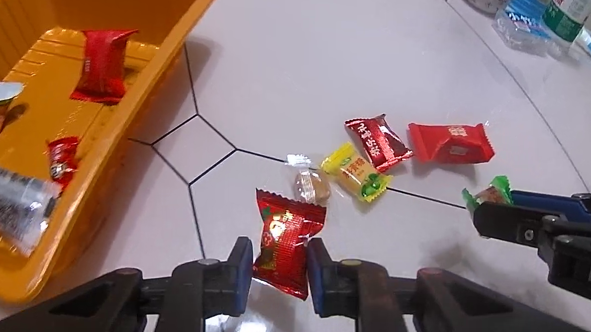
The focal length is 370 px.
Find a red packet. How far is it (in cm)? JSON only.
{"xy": [292, 223], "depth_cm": 15.6}
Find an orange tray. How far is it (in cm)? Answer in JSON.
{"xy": [24, 37], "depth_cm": 28.7}
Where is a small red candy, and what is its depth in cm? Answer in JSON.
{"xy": [383, 144], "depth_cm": 27.3}
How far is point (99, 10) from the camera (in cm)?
30.5
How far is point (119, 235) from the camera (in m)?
0.219
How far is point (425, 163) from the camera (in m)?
0.287
